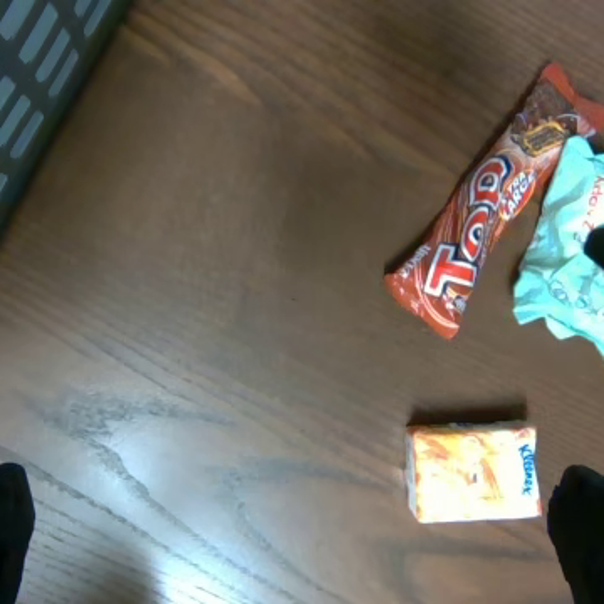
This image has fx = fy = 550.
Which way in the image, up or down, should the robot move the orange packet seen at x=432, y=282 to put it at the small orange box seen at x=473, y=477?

down

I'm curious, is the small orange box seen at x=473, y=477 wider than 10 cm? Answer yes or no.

no

